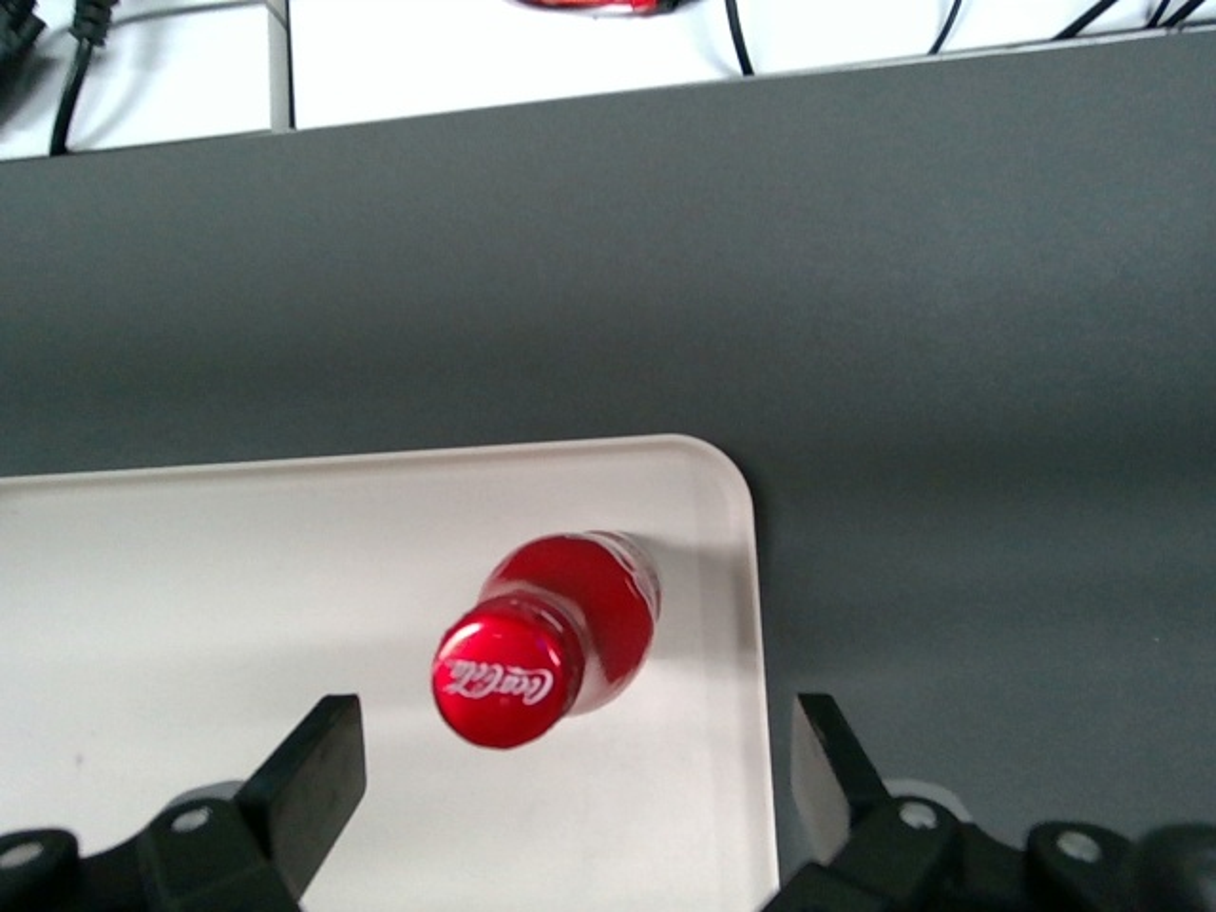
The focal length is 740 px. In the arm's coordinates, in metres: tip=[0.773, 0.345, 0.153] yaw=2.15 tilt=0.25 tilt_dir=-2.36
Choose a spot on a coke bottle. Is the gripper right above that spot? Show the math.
Coke bottle: pixel (546, 637)
Going straight down, the gripper lands at: (571, 708)
Gap right in the image ≈ -0.003 m
Gap up in the image ≈ 0.016 m
Image right, in the arm's axes = (cos(yaw), sin(yaw)) = (cos(2.15), sin(2.15)) = (-0.547, 0.837)
Image up, in the arm's axes = (-sin(yaw), cos(yaw)) = (-0.837, -0.547)
Move = gap right × image right + gap up × image up = -0.003 × (-0.547, 0.837) + 0.016 × (-0.837, -0.547) = (-0.012, -0.011) m
New position = tip + move = (0.773, 0.345) + (-0.012, -0.011) = (0.761, 0.334) m
Length of the move = √((-0.012)² + (-0.011)²) = 0.016 m
Lined up (within 0.02 m)? 0.016 < 0.02, so yes
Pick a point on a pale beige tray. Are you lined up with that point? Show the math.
Pale beige tray: pixel (227, 589)
Going straight down, the gripper lands at: (571, 708)
Gap right in the image ≈ -0.177 m
Gap up in the image ≈ 0.015 m
Image right, in the arm's axes = (cos(yaw), sin(yaw)) = (cos(2.15), sin(2.15)) = (-0.547, 0.837)
Image up, in the arm's axes = (-sin(yaw), cos(yaw)) = (-0.837, -0.547)
Move = gap right × image right + gap up × image up = -0.177 × (-0.547, 0.837) + 0.015 × (-0.837, -0.547) = (0.084, -0.156) m
New position = tip + move = (0.773, 0.345) + (0.084, -0.156) = (0.857, 0.189) m
Length of the move = √(0.084² + (-0.156)²) = 0.177 m
Lined up (within 0.02 m)? 0.177 ≥ 0.02, so no
